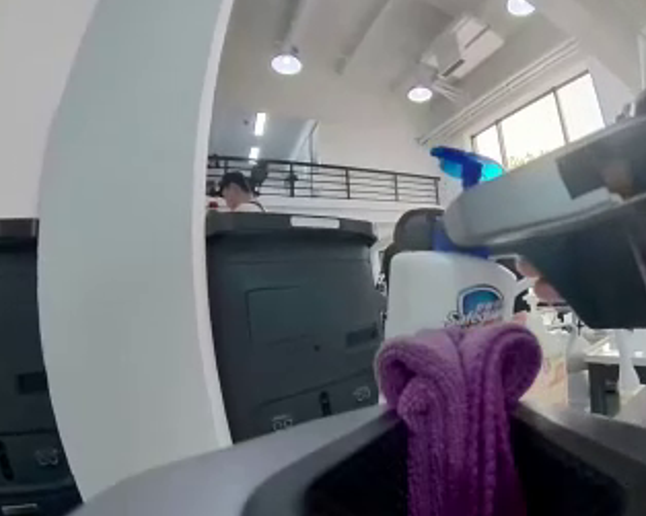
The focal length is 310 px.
If I'm looking through this camera, how far away is the dispenser at 449,288?
(A) 128mm (B) 81mm
A

Guess how far the bunched purple cloth at 461,449 is from the lens.
(A) 71mm (B) 104mm
A

Looking at this photo, what's the depth of point 247,64?
(A) 3518mm (B) 5441mm
B

Between point 367,282 and the bunched purple cloth at 461,449, how far is it?
(A) 851mm (B) 2920mm (C) 1576mm (D) 459mm
A

When you look at this picture and think about how far things are from the camera, which would you say is nearer, point 589,3 or point 252,303?
(A) point 589,3 (B) point 252,303
B

How far does the camera sit from point 266,214?
(A) 409mm (B) 234mm (C) 715mm (D) 1251mm
C

